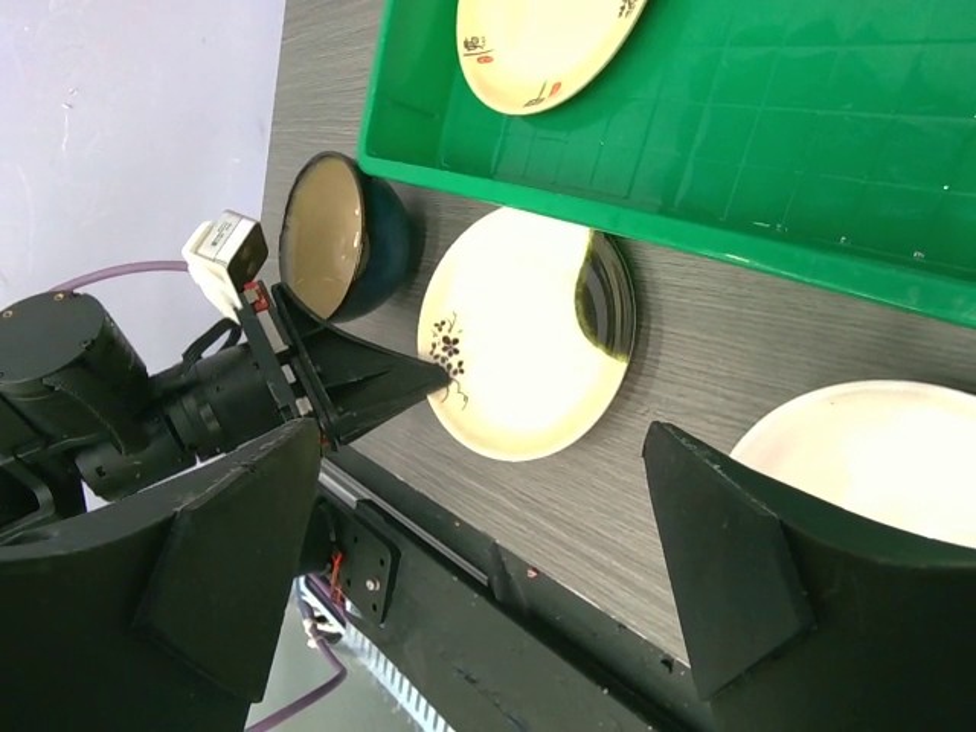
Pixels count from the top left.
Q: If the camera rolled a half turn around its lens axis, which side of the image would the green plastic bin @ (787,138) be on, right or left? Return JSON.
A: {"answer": "left"}
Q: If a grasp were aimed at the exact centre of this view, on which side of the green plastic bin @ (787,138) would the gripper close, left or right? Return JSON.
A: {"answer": "left"}
